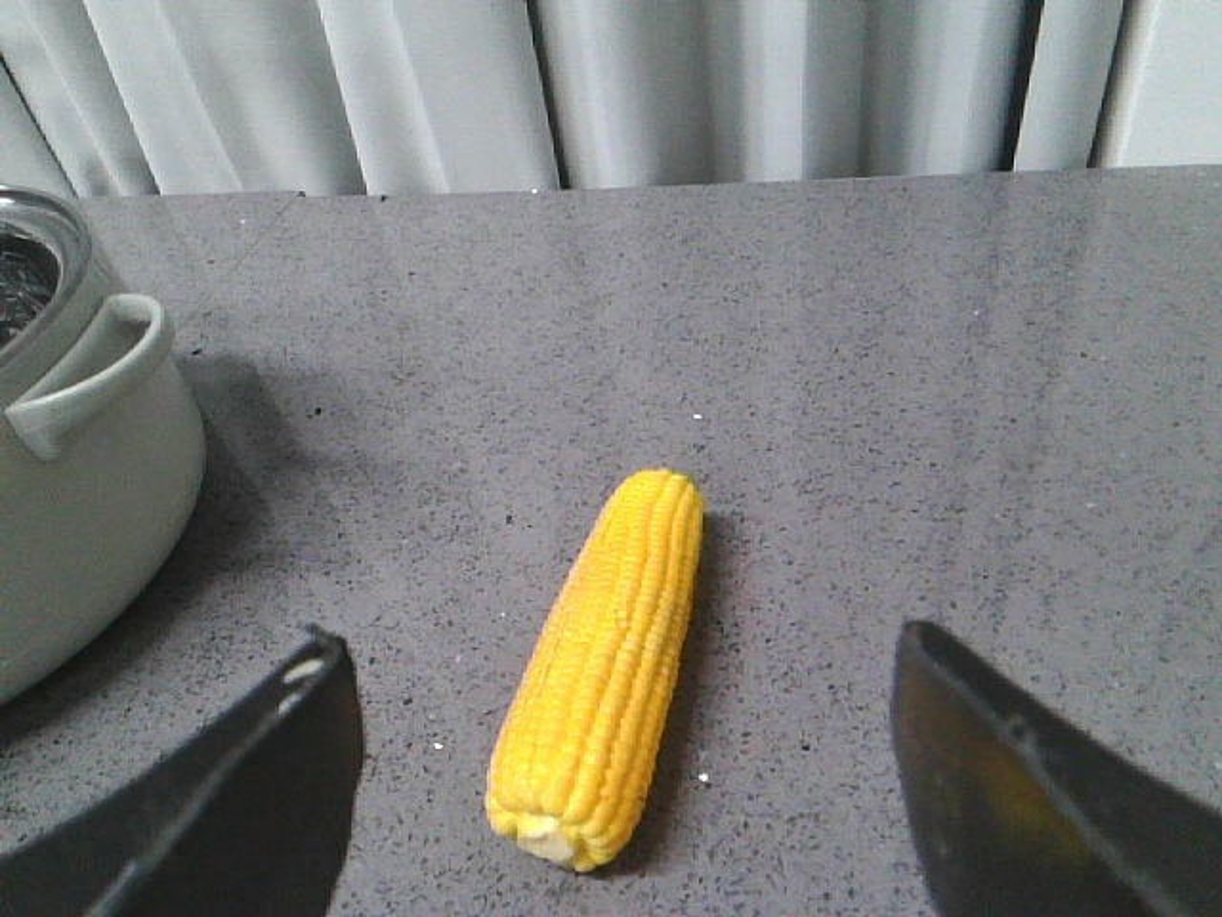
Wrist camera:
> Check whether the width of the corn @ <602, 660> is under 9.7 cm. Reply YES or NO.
YES
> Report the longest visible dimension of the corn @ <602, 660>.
It comes to about 15.3 cm.
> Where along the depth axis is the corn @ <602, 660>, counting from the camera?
30.5 cm.
